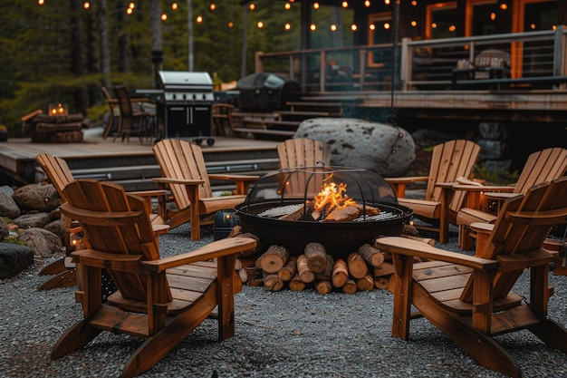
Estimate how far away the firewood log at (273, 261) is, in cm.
483.6
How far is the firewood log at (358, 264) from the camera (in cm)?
478.1
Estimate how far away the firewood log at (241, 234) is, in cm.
509.0
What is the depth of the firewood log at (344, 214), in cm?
491.8
